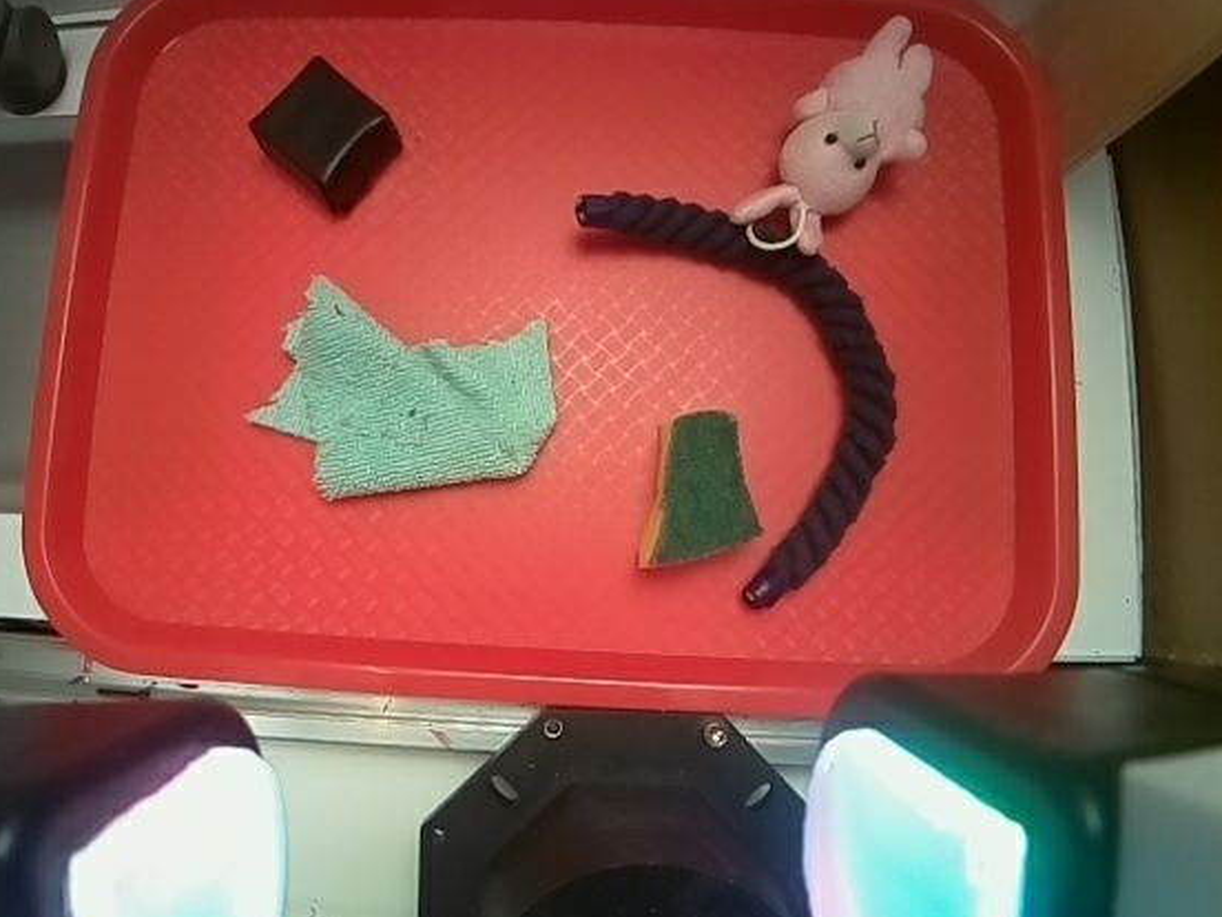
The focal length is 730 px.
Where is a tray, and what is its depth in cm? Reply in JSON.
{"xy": [136, 603], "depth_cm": 28.6}
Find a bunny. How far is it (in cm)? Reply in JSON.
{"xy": [857, 136], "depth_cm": 26.9}
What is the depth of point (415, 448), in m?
0.283
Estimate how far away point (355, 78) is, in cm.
30.9
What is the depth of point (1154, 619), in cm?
27.8
